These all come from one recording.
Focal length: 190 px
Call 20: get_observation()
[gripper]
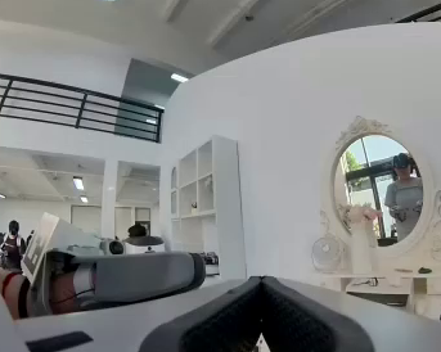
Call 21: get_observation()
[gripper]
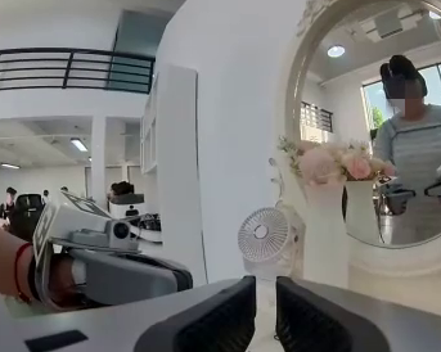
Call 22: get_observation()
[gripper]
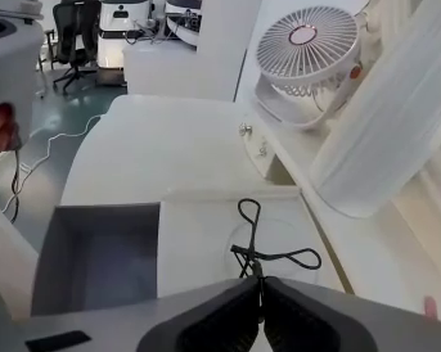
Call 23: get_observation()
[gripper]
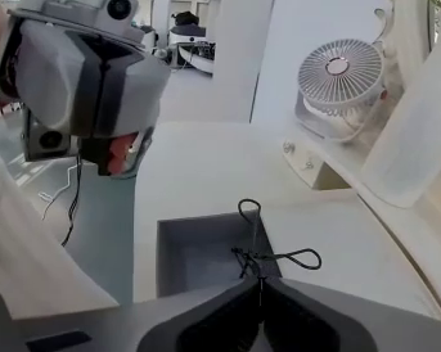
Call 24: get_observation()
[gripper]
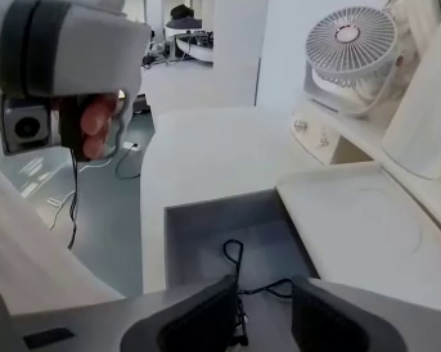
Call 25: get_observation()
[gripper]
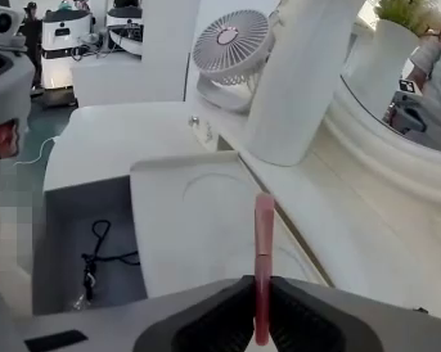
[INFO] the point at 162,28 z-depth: 0.86 m
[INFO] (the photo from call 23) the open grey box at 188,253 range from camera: 0.22 m
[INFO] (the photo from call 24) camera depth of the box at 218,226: 0.20 m
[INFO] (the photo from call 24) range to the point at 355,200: 0.15 m
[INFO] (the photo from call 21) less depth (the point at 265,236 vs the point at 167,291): The point at 167,291
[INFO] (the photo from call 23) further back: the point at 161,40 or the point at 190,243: The point at 161,40
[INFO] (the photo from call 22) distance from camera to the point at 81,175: 0.28 m
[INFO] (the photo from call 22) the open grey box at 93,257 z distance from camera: 0.18 m
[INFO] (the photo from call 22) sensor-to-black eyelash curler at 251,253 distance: 0.14 m
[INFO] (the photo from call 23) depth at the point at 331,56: 0.27 m
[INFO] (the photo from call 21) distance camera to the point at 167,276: 0.12 m
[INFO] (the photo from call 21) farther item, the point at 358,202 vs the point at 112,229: The point at 358,202
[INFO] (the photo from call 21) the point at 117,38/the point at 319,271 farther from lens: The point at 117,38
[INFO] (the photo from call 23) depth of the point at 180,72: 1.13 m
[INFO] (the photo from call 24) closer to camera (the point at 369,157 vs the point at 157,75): The point at 369,157
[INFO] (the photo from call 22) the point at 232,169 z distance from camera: 0.33 m
